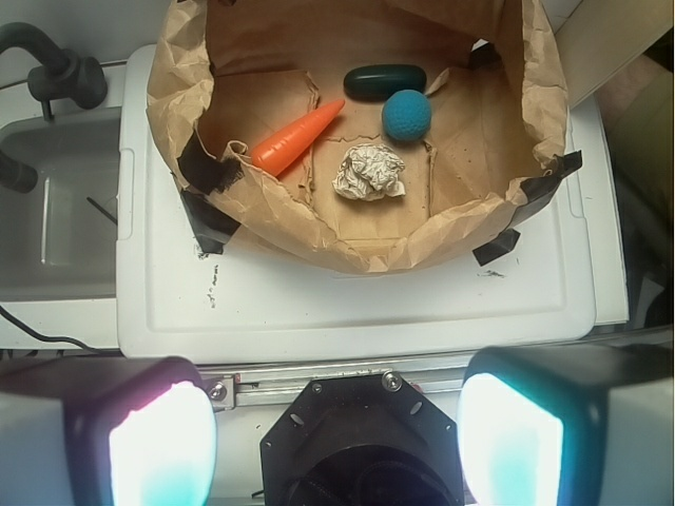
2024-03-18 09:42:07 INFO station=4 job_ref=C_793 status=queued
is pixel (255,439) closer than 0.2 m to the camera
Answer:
no
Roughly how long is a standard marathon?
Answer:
About 42.2 kilometres
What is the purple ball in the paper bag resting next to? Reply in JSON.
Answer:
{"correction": "The ball is blue, not purple", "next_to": "a dark green rounded object"}
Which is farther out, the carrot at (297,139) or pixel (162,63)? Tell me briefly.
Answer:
The carrot at (297,139) lies farther out.
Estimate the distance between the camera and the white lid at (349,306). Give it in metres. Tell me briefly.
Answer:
Roughly 0.280 m from the viewpoint.
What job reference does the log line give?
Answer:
C_793
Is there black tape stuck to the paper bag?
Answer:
Yes, there are pieces of black tape on the bag.
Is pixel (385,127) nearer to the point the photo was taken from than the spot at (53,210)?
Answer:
yes
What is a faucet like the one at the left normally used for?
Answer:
It is normally used to supply running water for washing or filling things.
